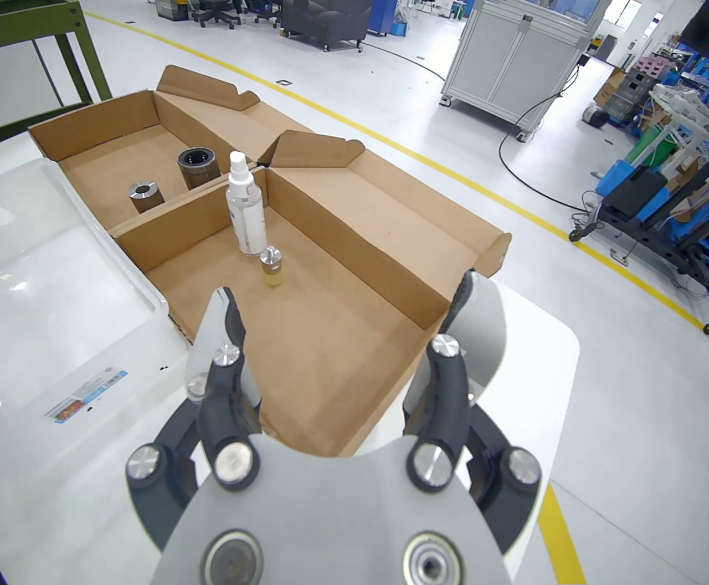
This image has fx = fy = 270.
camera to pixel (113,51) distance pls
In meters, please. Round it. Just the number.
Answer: 2.25
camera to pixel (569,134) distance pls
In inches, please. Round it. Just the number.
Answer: 102
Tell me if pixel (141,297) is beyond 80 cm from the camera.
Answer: no
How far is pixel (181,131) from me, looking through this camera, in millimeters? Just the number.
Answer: 476
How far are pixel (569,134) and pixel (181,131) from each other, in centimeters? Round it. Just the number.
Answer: 361
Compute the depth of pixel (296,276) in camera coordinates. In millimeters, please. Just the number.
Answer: 367
